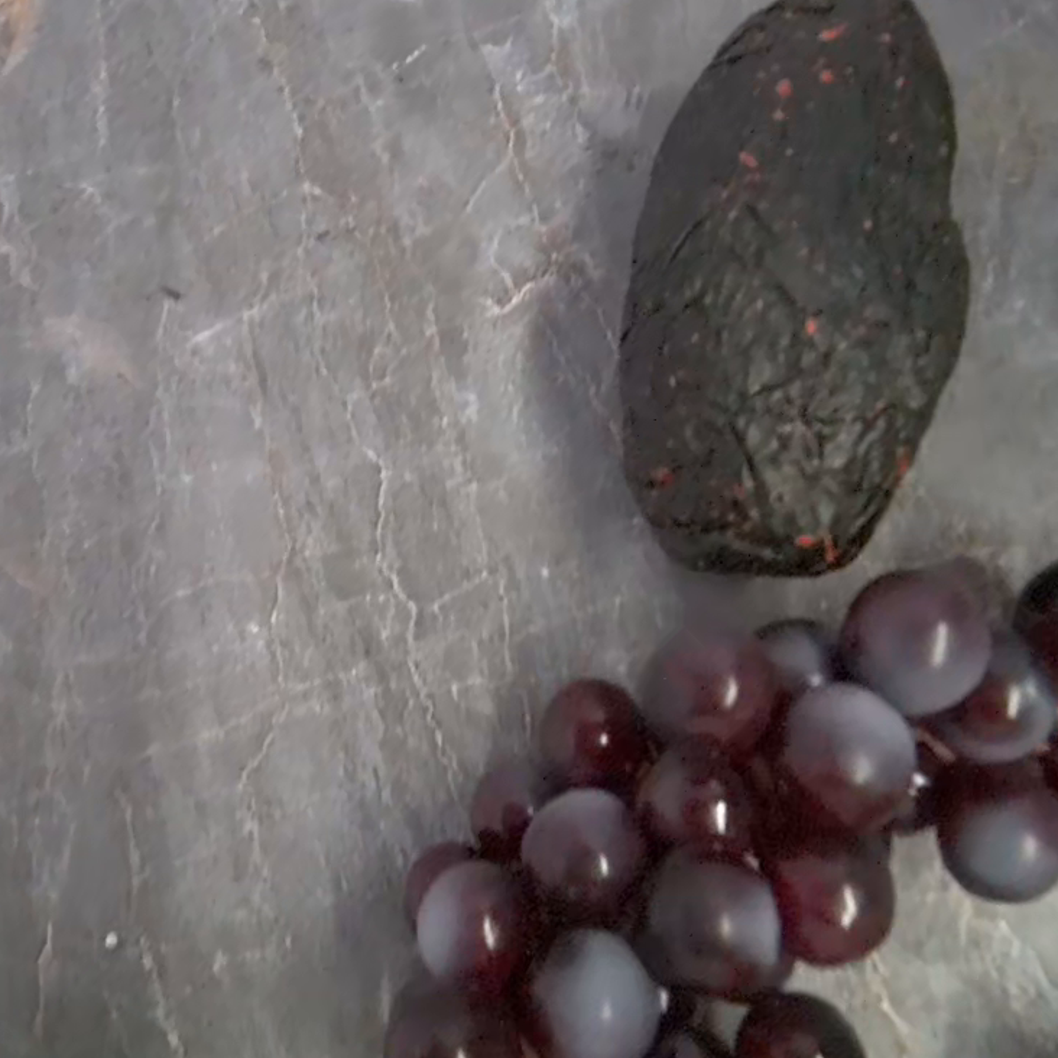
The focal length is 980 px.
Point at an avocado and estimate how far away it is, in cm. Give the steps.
Location: (800, 256)
Edges: (633, 254), (967, 300)
Apparent size = sqrt((967 - 633)**2 + (300 - 254)**2) = 337 px
Physical size ~ 4.7 cm
Depth = focal length * physical size / apparent size = 980 * 4.7 / 337 = 13.7 cm
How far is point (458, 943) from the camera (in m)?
0.138
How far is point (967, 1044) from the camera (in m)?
0.170
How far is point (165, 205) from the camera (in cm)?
21.2
